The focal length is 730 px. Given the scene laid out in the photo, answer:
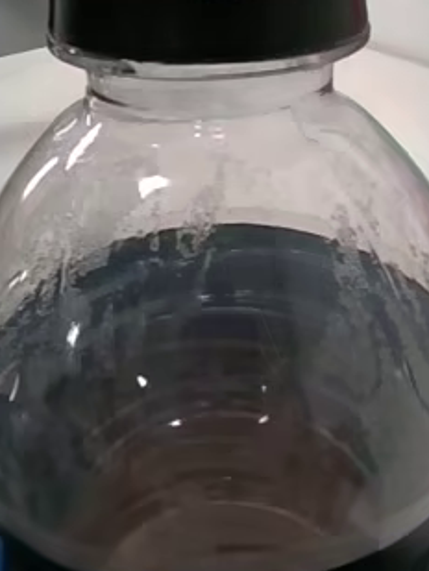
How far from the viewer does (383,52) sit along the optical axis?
77.2 centimetres

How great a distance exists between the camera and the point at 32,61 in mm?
877

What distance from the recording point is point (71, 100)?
2.410ft

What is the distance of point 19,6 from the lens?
1912 millimetres

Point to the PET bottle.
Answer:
(222,388)
